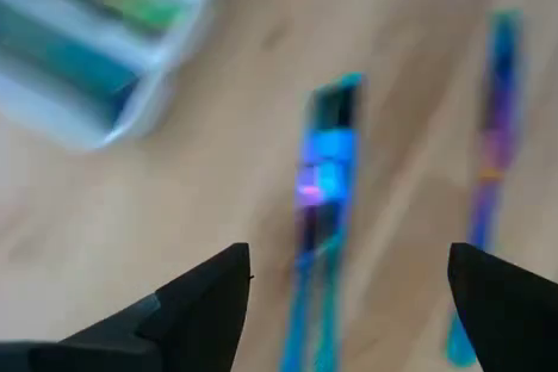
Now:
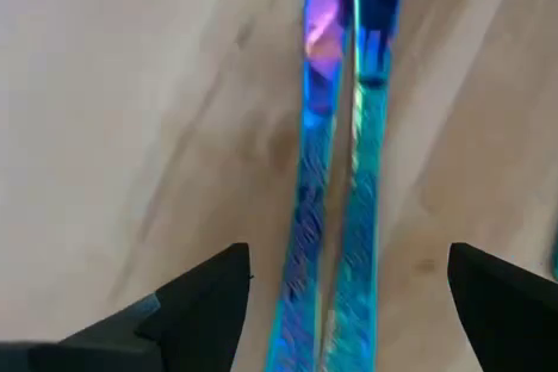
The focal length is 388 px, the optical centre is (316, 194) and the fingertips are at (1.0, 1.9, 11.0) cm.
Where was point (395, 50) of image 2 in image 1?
[347, 222]
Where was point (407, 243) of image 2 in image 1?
[358, 332]
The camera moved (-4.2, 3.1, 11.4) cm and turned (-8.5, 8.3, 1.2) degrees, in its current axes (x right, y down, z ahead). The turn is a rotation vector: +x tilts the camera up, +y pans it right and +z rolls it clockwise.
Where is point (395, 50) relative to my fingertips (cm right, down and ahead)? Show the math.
Same point in image 1: (347, 222)
Lens distortion: small
With the camera's turn undone = (347, 222) rotated by (8.5, -8.3, -1.2) degrees = (291, 164)
Parallax in y = 164 - 50 = 114 px
Pixels from centre = 164 - 194 = -30 px
Depth = (focal length × move down - pixels from centre × move ahead) / parallax = (388 × 3.1 - (-30) × 11.4) / 114 = (1202.8 - (-342)) / 114 = 1544.8 / 114 = 13.6 cm
Right of the camera = (x - centre x) × depth / focal length = (395 - 316) × 13.6 / 388 = 2.8 cm
Down from the camera = (y - centre y) × depth / focal length = (50 - 194) × 13.6 / 388 = -5.0 cm
Offset = (right, down, depth) - fingertips = (2.8, -5.0, 13.6) - (1.0, 1.9, 11.0) = (1.8, -6.9, 2.6) cm
Between the fingers? no
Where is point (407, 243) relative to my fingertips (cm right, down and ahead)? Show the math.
Same point in image 1: (358, 332)
Lens distortion: small
With the camera's turn undone = (358, 332) rotated by (8.5, -8.3, -1.2) degrees = (303, 269)
Parallax in x = 303 - 407 = -104 px
Pixels from centre = 303 - 316 = -13 px
Depth = (focal length × move right - pixels from centre × move ahead) / parallax = (388 × (-4.2) - (-13) × 11.4) / (-104) = (-1629.6 - (-148.2)) / (-104) = -1481.4 / (-104) = 14.2 cm
Right of the camera = (x - centre x) × depth / focal length = (407 - 316) × 14.2 / 388 = 3.3 cm
Down from the camera = (y - centre y) × depth / focal length = (243 - 194) × 14.2 / 388 = 1.8 cm
Offset = (right, down, depth) - fingertips = (3.3, 1.8, 14.2) - (1.0, 1.9, 11.0) = (2.3, -0.1, 3.2) cm
Between the fingers? no
